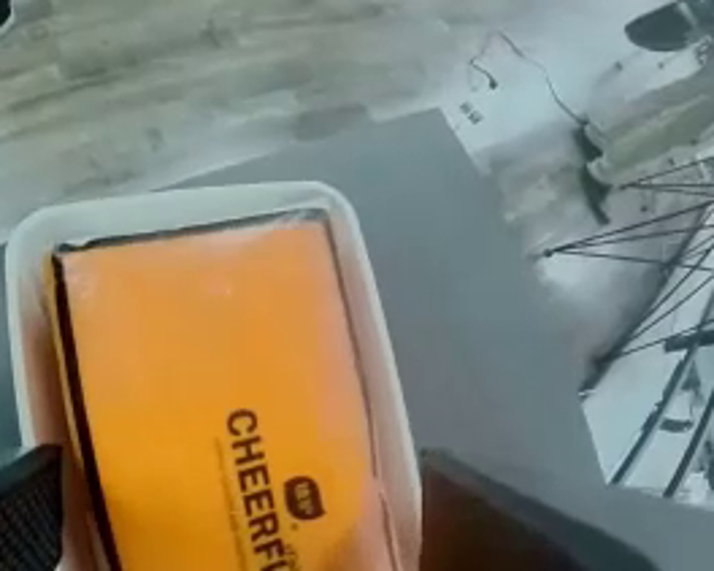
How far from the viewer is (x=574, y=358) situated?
1.481 m

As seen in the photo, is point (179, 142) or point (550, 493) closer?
point (550, 493)

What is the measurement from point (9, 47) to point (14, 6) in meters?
0.192

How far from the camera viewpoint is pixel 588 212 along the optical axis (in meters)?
1.737

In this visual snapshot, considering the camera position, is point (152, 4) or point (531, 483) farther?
point (152, 4)

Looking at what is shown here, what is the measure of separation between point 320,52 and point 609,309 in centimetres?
147.6

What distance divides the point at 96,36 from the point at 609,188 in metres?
2.188

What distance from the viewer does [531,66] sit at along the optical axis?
189.0 cm

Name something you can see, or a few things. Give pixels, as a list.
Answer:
- white container (174,212)
- orange packet (233,472)

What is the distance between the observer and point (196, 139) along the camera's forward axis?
1.000 m

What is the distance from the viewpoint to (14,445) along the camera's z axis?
0.420 ft

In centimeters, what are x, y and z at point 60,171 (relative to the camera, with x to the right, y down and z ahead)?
(-71.8, -28.6, 81.4)

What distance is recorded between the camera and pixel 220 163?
101.4 centimetres

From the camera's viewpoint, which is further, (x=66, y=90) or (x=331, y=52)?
(x=331, y=52)

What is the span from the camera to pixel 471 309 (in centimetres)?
26.6

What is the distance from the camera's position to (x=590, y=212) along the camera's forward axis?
68.83 inches

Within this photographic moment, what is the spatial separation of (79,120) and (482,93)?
1.493m

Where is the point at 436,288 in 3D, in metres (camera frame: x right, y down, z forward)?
(0.048, 0.002, 0.255)
